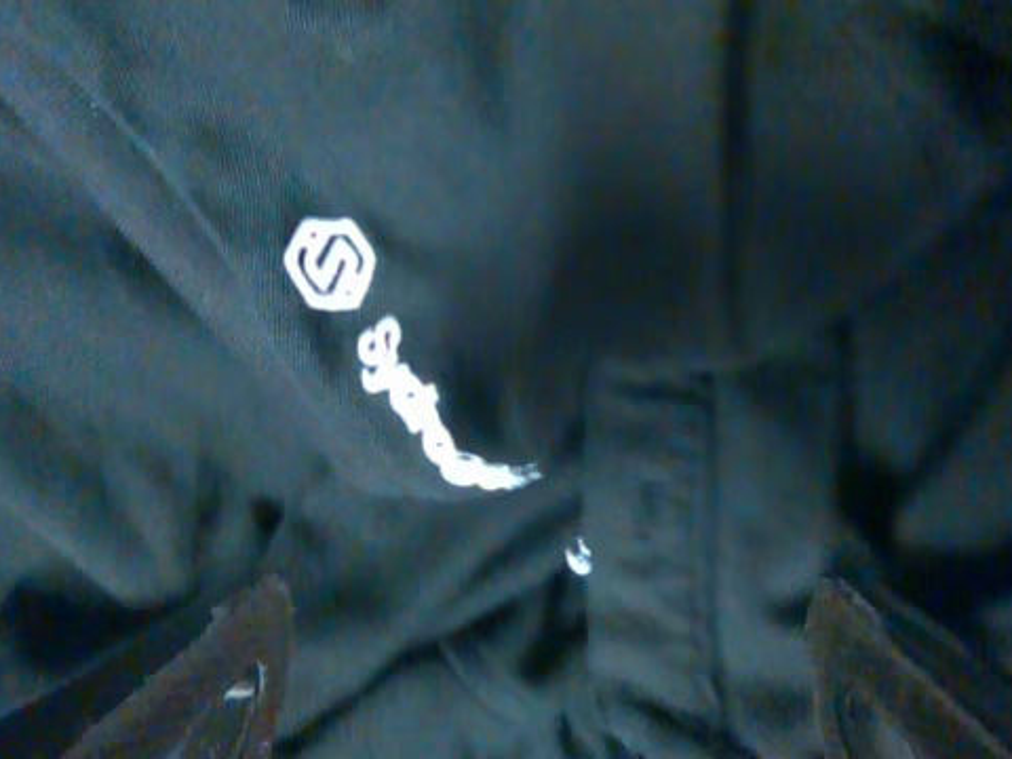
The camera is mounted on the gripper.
**Is the white logo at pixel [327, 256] less or more of a hazard to an arm working on the right side of the view than to one on the left? Answer in JSON.**
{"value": "less"}

**Would taping a card over the right half of the image leave the white logo mostly uncovered? Answer in JSON.**
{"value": "yes"}

